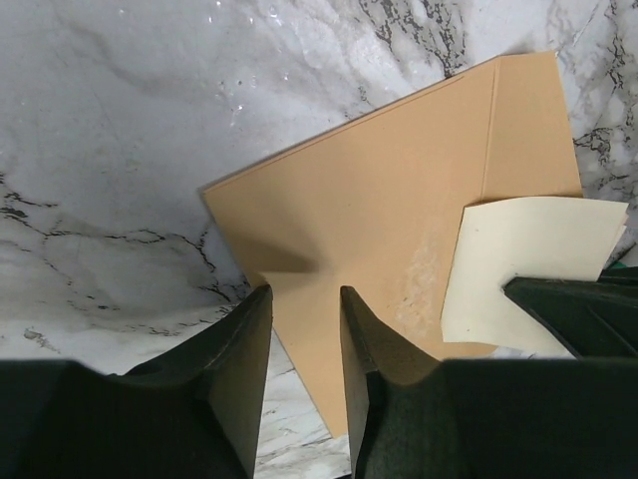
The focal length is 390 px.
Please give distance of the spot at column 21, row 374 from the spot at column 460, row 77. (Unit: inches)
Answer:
5.5 inches
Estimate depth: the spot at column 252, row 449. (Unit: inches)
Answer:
4.4 inches
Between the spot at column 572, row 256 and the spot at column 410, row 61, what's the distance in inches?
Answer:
5.2 inches
